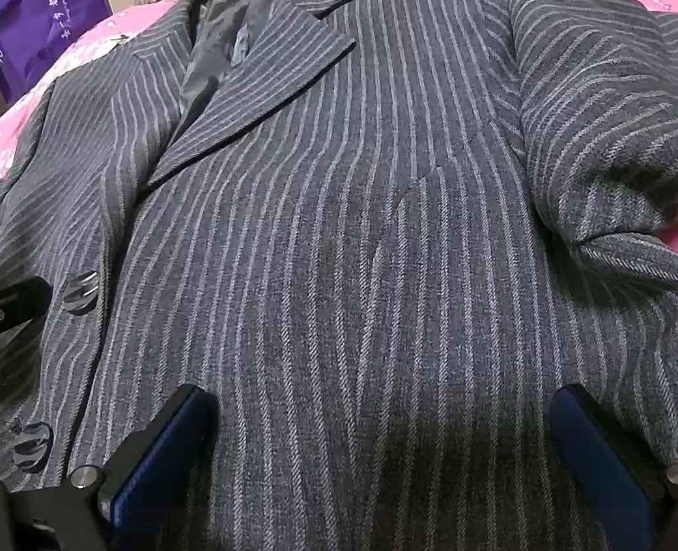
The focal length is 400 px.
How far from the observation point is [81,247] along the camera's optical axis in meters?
0.161

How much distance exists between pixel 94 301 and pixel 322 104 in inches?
5.75

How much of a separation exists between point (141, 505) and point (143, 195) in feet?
0.475

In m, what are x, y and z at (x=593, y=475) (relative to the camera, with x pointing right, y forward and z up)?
(0.059, 0.072, -0.048)

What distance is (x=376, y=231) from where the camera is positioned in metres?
0.141

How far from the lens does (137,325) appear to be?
13.1 centimetres

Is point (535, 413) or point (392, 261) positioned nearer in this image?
point (535, 413)

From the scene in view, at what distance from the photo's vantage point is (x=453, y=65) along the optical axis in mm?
189

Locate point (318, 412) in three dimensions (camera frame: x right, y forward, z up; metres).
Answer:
(-0.006, 0.106, -0.038)

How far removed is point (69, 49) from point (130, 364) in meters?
0.472

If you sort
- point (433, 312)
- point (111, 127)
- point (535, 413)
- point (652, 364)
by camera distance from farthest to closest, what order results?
point (111, 127)
point (433, 312)
point (535, 413)
point (652, 364)

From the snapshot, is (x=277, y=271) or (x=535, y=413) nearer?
(x=535, y=413)

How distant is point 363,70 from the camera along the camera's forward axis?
0.205 m

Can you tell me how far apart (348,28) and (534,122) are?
0.155m

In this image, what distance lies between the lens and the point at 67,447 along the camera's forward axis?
10.5cm

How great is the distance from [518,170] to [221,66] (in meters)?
0.207

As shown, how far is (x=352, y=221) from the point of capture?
0.478 feet

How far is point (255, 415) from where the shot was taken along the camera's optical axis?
0.108 metres

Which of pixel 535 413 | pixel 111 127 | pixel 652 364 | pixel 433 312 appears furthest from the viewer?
pixel 111 127

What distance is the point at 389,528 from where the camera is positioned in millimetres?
86

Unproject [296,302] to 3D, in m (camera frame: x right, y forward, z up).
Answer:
(-0.014, 0.128, -0.009)

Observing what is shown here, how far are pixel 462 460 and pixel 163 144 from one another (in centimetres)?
20.7

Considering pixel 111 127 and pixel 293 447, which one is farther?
pixel 111 127
